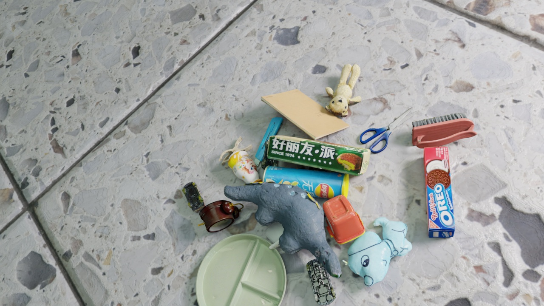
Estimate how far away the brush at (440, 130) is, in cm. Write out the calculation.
Edge pixels: (412, 136), (473, 124)
Physical size across the view ≈ 15.5 cm
Apparent size = sqrt((473 - 412)^2 + (136 - 124)^2) = 62 px
Focal length ≈ 390 px
Distance from the camera = focal length * physical size / apparent size = 390 * 15.5 / 62 = 97.5 cm
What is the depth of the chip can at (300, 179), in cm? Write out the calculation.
Edge pixels: (262, 177), (348, 187)
Physical size across the view ≈ 22.2 cm
Apparent size = sqrt((348 - 262)^2 + (187 - 177)^2) = 87 px
Distance from the camera = focal length * physical size / apparent size = 390 * 22.2 / 87 = 99.5 cm
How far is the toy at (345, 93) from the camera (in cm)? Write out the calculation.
Edge pixels: (344, 65), (344, 117)
Physical size across the view ≈ 14.6 cm
Apparent size = 117 - 65 = 52 px
Distance from the camera = focal length * physical size / apparent size = 390 * 14.6 / 52 = 109.5 cm
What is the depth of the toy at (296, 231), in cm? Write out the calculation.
Edge pixels: (244, 185), (340, 276)
Physical size across the view ≈ 31.1 cm
Apparent size = sqrt((340 - 244)^2 + (276 - 185)^2) = 132 px
Distance from the camera = focal length * physical size / apparent size = 390 * 31.1 / 132 = 91.9 cm
